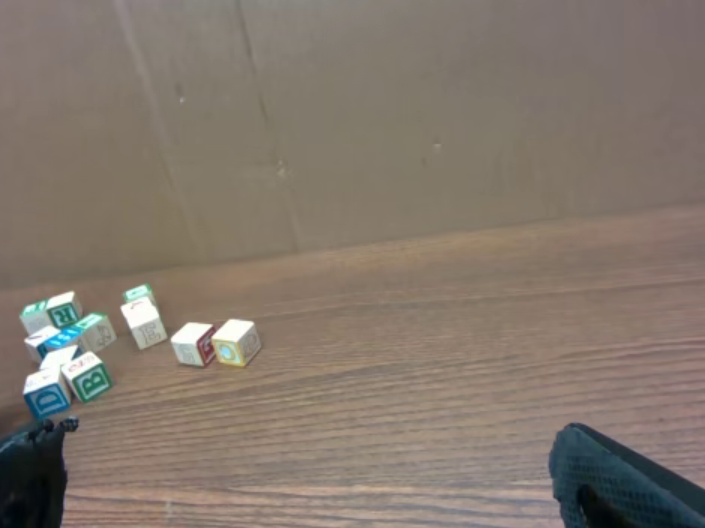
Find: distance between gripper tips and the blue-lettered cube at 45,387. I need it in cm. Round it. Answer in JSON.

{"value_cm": 42}

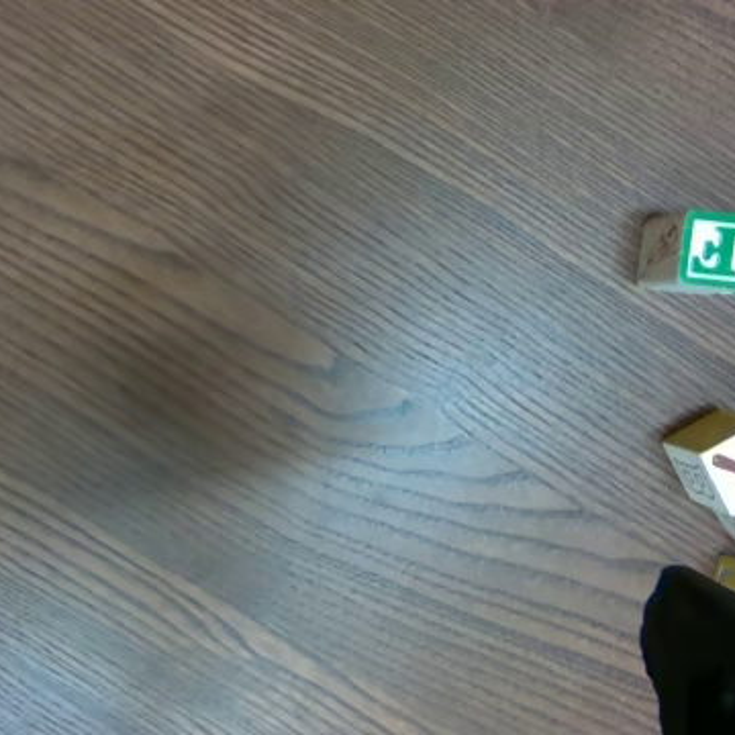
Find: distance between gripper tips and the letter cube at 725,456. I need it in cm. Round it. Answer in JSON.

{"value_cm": 25}

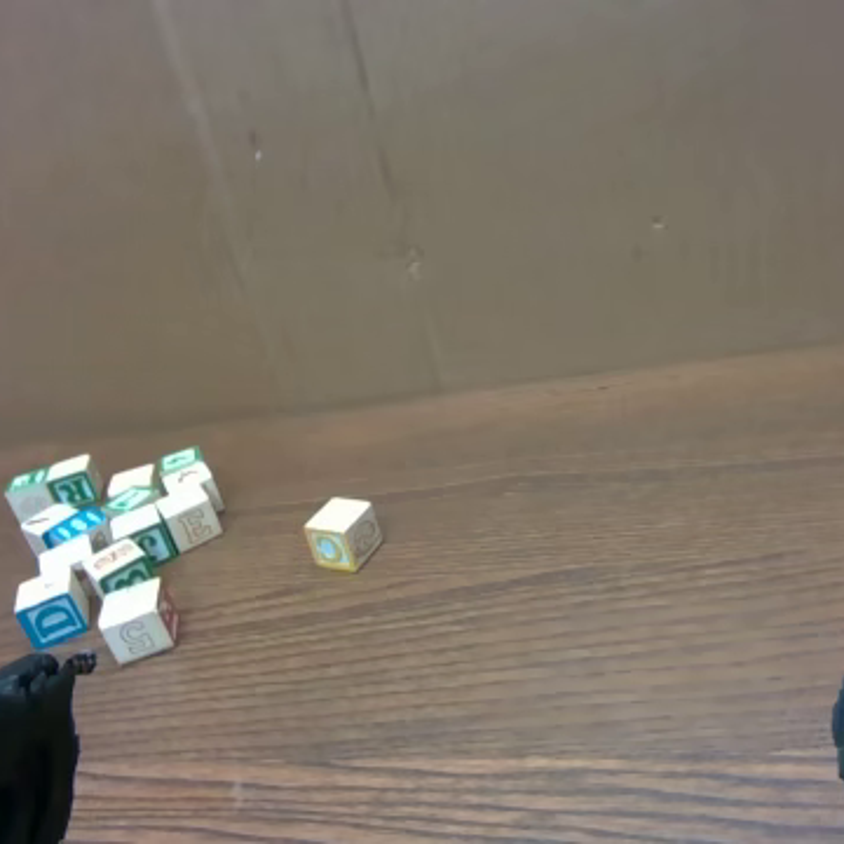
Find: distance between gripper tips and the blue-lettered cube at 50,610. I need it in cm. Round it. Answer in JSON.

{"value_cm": 42}

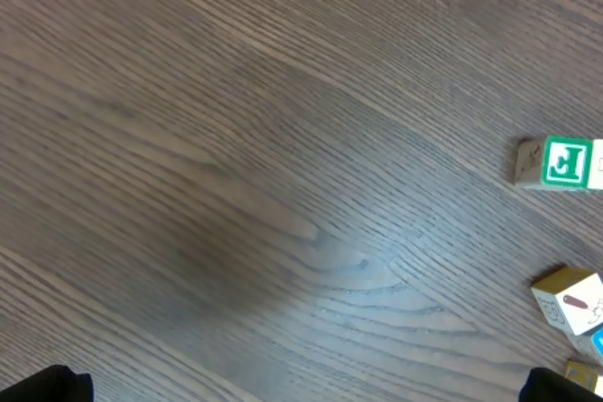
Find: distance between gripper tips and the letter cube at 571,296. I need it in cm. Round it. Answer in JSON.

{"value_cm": 25}

